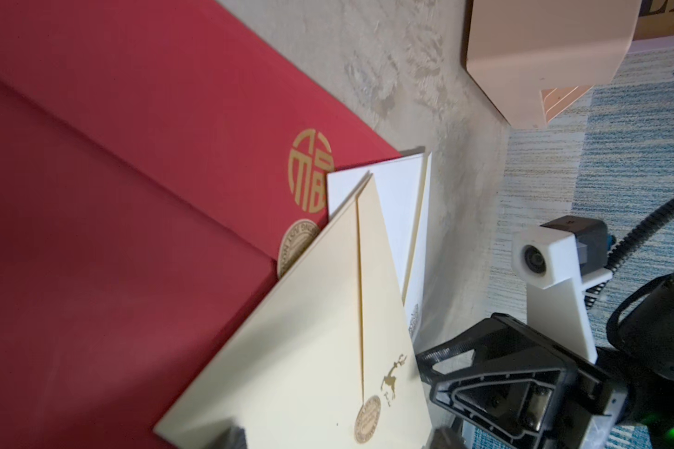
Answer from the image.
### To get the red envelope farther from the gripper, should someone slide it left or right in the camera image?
left

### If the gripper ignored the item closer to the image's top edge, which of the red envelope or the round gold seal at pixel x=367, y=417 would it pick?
the round gold seal

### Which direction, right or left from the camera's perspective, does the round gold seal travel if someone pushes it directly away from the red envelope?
right

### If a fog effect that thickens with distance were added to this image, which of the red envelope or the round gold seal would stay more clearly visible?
the red envelope

